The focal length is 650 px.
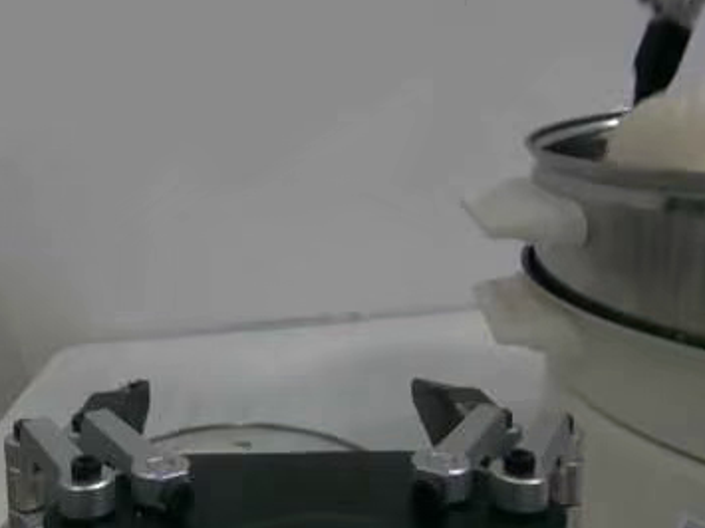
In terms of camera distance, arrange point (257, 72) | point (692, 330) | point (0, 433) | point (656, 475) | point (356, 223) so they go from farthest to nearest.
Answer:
1. point (356, 223)
2. point (257, 72)
3. point (0, 433)
4. point (656, 475)
5. point (692, 330)

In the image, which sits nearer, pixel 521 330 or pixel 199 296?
pixel 521 330

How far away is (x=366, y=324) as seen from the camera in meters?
0.715

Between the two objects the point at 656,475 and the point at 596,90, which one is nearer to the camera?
the point at 656,475

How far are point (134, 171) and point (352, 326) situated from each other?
11.30 inches

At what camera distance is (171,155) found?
26.10 inches

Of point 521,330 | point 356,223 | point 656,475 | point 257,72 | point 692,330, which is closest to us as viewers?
point 692,330

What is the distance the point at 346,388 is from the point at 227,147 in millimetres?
273

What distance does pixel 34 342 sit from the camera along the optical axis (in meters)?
0.708

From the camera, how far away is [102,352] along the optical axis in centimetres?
68.1

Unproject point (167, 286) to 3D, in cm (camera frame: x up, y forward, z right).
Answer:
(-2.5, 70.4, -20.5)

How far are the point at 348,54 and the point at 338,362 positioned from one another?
0.995ft

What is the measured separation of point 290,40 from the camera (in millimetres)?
642

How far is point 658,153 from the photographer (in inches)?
13.60

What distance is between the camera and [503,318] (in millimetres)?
376

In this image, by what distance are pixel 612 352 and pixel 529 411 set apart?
0.217m

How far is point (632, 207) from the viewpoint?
301mm

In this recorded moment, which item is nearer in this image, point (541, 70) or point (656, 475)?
point (656, 475)

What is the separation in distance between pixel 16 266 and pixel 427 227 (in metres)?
0.454

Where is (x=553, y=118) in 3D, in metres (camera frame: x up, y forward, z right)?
(0.148, 0.690, 0.198)

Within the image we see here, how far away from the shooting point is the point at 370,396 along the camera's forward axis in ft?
1.872

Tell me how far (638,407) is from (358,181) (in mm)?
412

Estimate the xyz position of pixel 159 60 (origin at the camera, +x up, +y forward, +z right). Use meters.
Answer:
(0.207, 0.634, -0.195)
